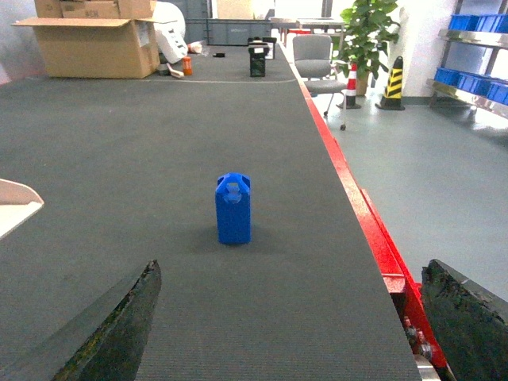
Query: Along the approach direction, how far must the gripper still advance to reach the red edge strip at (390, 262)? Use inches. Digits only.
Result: 9.9
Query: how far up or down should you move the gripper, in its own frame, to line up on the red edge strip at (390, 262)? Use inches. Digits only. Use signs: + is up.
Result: -8.7
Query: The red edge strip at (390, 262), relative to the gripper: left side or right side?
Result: right
